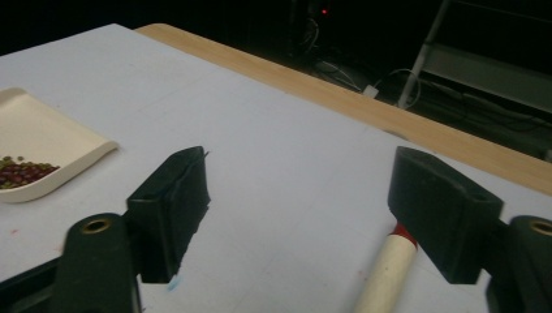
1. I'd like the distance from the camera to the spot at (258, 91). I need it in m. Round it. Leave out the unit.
0.4
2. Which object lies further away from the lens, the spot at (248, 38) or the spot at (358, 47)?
spot at (358, 47)
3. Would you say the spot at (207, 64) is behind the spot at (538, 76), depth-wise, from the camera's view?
no
